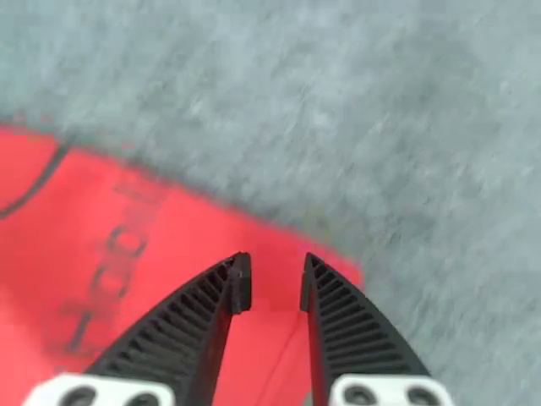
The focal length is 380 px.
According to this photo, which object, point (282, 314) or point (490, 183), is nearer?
point (282, 314)

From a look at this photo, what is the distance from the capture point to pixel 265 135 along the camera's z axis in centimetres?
15.0

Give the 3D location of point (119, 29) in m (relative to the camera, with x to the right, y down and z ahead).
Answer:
(-0.057, -0.062, 0.136)

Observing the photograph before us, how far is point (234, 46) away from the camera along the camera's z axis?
145 mm

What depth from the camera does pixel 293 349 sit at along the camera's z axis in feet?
0.486

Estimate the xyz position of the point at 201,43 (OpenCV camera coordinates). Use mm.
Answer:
(-29, -60, 143)

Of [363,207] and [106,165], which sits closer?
[106,165]

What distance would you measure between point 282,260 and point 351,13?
103 millimetres

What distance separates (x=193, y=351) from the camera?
0.287 feet

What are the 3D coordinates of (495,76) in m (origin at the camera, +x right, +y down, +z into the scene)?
(0.095, -0.055, 0.167)

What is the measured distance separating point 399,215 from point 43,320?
142 millimetres

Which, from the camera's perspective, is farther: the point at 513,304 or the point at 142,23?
the point at 513,304

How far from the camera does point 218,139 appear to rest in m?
0.146

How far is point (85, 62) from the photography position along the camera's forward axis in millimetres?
134

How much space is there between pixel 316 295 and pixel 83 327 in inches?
3.38

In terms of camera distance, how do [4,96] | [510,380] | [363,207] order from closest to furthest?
1. [4,96]
2. [363,207]
3. [510,380]

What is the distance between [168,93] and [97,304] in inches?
3.16

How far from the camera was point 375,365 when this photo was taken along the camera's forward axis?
8.4 cm

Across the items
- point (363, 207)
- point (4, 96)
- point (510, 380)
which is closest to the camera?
point (4, 96)

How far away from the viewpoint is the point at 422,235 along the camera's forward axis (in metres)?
0.167

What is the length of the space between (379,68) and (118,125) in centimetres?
10.4

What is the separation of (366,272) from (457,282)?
4.4 cm

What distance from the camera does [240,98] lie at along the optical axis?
14.7 centimetres
